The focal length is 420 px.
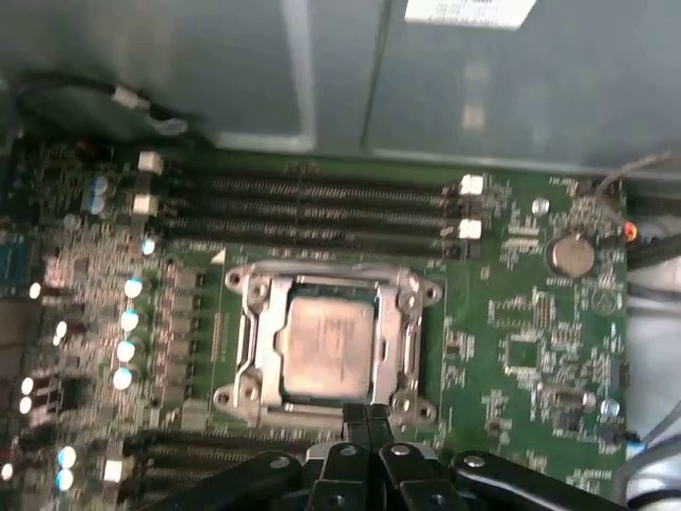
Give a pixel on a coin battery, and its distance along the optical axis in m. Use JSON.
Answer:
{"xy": [574, 257], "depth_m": 0.200}

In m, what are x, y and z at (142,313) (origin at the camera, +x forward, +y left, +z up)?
(0.197, 0.092, -0.025)

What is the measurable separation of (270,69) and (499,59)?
74 millimetres

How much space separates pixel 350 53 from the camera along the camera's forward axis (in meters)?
0.126

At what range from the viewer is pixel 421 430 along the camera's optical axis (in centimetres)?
19.6

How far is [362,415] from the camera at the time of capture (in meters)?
0.143

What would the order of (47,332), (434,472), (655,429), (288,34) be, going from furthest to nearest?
(47,332), (655,429), (288,34), (434,472)

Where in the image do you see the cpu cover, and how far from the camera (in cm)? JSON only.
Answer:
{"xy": [399, 320], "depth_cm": 19.4}

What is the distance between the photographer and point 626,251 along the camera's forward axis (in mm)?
216

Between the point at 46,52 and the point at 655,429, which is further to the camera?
the point at 655,429

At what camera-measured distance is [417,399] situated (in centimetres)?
19.5

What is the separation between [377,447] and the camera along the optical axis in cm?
12.1

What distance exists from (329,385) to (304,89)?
0.406 ft

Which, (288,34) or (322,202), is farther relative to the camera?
(322,202)

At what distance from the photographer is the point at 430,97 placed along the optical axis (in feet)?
0.486

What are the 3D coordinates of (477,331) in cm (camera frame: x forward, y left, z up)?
(20.1, -6.6, -3.4)

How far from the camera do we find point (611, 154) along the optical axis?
0.609 ft

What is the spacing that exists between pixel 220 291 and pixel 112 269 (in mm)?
53

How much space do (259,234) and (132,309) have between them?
6.8 centimetres
